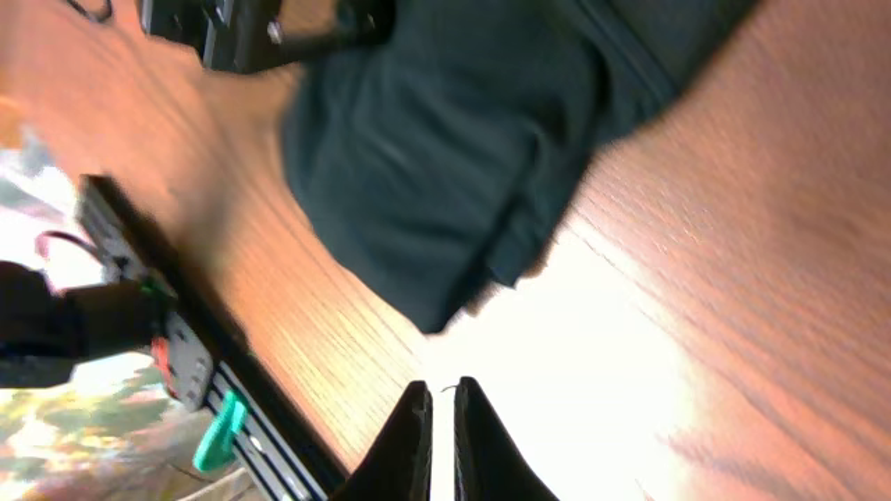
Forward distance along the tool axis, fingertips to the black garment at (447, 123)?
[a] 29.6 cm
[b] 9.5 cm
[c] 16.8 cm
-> [c]
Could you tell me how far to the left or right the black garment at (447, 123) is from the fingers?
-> Right 0.2 cm
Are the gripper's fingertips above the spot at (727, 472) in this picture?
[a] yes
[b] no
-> [a]
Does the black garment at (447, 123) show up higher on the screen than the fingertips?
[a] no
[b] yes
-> [b]
